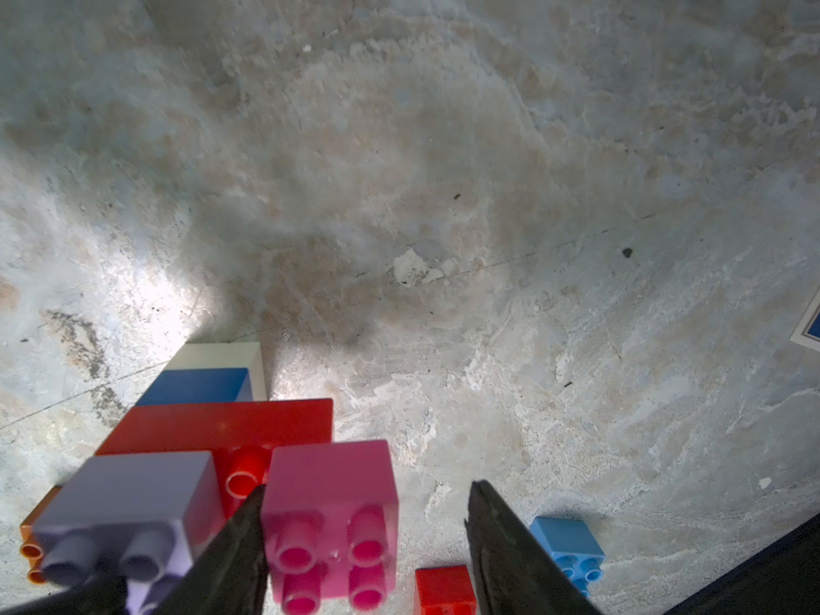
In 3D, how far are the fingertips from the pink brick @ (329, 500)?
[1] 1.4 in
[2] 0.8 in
[2]
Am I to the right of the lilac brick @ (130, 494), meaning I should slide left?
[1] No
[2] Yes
[2]
